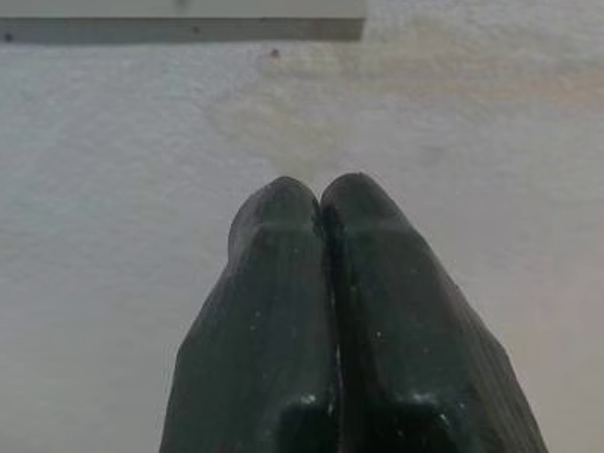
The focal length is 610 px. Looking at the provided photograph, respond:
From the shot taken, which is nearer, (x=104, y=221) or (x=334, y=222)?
(x=334, y=222)

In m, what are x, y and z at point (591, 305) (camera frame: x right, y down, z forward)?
(0.130, 0.035, 0.283)

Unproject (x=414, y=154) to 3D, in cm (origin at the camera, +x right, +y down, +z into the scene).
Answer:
(4.5, -3.0, 24.6)

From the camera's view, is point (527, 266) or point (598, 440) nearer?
point (527, 266)

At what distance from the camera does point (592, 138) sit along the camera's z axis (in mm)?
241

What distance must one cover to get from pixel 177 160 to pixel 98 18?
65mm

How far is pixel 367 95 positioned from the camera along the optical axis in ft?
0.77

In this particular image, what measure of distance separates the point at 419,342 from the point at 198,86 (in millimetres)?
190

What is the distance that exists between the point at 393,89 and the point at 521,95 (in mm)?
49

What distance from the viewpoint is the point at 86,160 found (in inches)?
9.97

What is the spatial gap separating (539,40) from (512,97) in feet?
0.08

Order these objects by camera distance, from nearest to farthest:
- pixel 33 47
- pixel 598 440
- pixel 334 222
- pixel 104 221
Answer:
pixel 334 222 < pixel 33 47 < pixel 104 221 < pixel 598 440

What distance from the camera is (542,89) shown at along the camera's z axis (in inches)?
9.08

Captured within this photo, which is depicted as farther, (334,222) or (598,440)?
(598,440)

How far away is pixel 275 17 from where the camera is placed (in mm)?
216

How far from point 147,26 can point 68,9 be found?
0.03 metres

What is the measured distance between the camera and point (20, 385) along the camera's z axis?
32.6cm

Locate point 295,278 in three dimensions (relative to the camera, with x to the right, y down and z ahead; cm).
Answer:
(-0.1, 0.6, 6.9)

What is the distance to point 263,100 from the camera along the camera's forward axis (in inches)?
9.27

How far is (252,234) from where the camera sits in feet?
0.25

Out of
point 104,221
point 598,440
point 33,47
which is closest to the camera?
point 33,47

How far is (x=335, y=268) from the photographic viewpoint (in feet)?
0.25

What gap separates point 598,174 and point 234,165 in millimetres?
148
